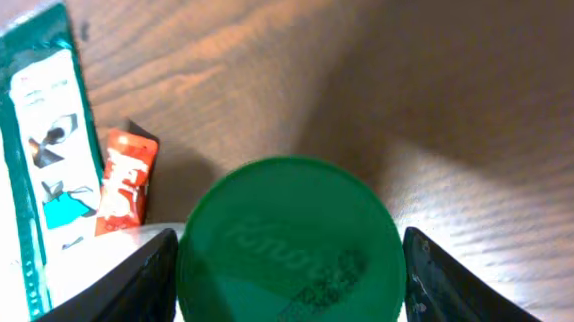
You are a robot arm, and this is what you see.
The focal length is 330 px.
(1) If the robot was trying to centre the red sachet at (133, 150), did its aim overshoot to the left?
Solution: no
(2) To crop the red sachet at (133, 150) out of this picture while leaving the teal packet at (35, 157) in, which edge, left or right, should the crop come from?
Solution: right
